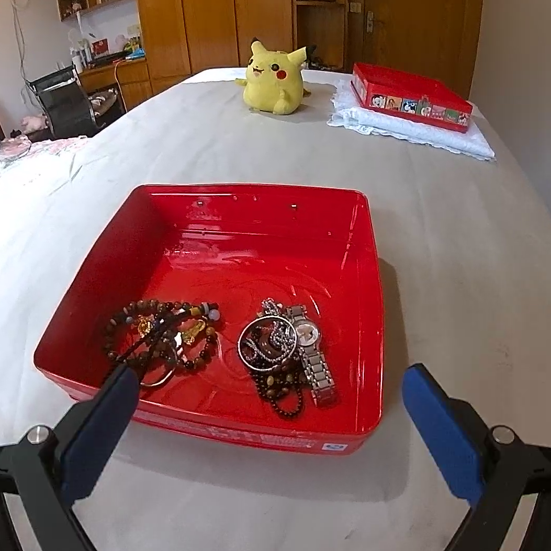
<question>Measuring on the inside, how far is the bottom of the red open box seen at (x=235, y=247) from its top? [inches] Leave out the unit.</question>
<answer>2.4</answer>
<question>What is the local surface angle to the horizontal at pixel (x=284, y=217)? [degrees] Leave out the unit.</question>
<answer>78</answer>
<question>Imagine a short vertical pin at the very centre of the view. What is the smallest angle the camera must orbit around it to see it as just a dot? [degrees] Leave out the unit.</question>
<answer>41</answer>
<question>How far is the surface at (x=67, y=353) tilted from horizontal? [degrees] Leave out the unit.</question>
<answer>87</answer>
